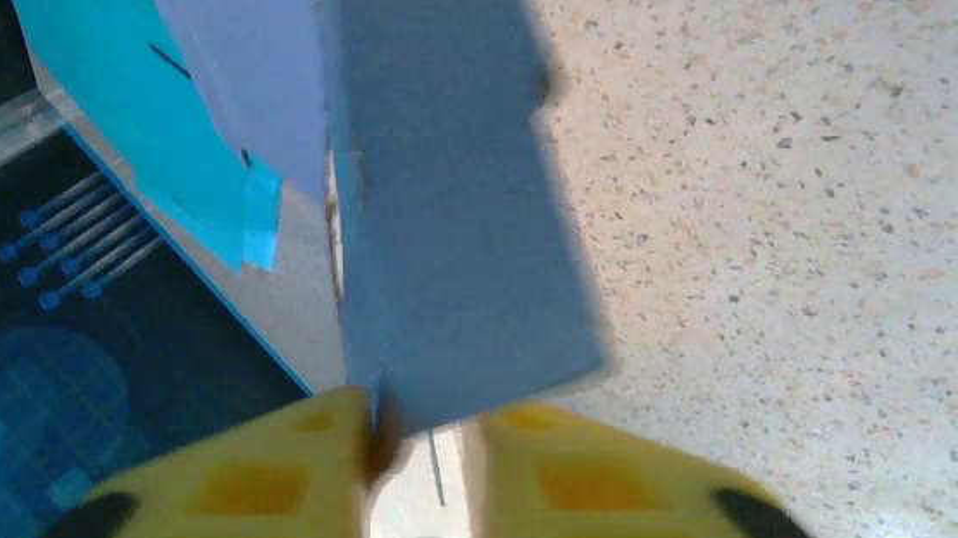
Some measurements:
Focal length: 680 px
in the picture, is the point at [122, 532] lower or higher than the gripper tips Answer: The point at [122, 532] is lower in the picture.
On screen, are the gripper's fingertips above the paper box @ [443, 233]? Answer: No.
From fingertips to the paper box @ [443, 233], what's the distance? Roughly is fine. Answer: Around 3 centimeters, I'd say.
